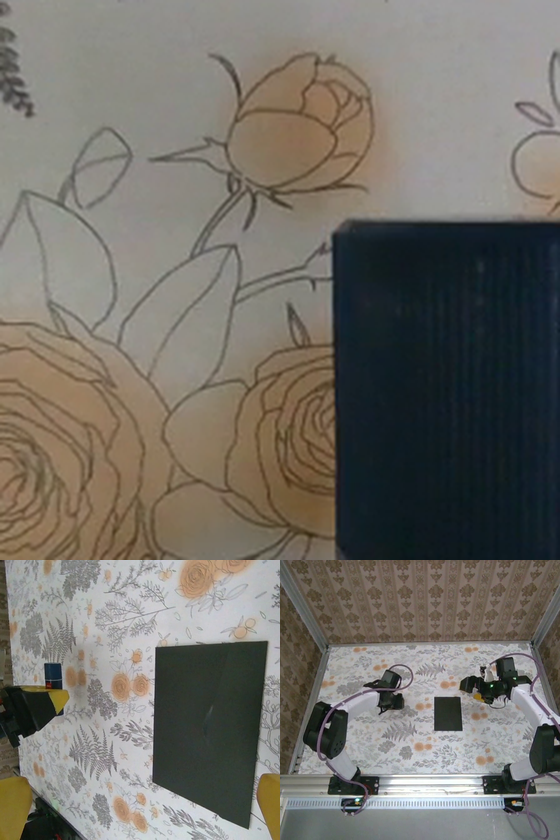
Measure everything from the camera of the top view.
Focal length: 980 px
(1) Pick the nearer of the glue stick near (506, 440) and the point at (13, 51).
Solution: glue stick near (506, 440)
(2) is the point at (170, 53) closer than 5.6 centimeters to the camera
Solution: No.
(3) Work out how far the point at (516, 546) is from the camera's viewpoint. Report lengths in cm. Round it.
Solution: 6
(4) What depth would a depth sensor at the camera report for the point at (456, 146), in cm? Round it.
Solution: 13
